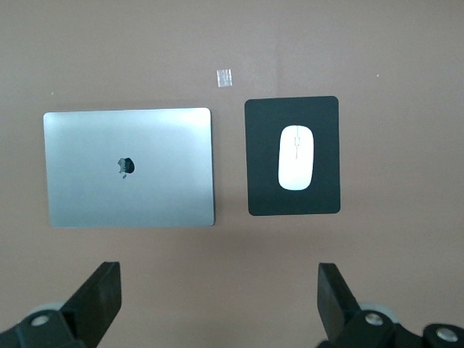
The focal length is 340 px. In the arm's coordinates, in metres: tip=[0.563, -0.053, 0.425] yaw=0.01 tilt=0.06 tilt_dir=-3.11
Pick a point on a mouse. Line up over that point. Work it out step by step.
Mouse: at (295, 157)
Spot straight below the gripper: (250, 157)
Error right in the picture ≈ 0.079 m
Error up in the picture ≈ 0.000 m
Picture right, in the arm's axes = (cos(yaw), sin(yaw)) = (cos(0.01), sin(0.01)) = (1.000, 0.010)
Picture up, in the arm's axes = (-sin(yaw), cos(yaw)) = (-0.010, 1.000)
Move = error right * picture right + error up * picture up = 0.079 * (1.000, 0.010) + 0.000 * (-0.010, 1.000) = (0.079, 0.001) m
Target = tip + move = (0.563, -0.053) + (0.079, 0.001) = (0.642, -0.052) m
Length of the move = sqrt(0.079^2 + 0.001^2) = 0.079 m
Lined up before moving (within 0.02 m)? 0.079 >= 0.02, so no
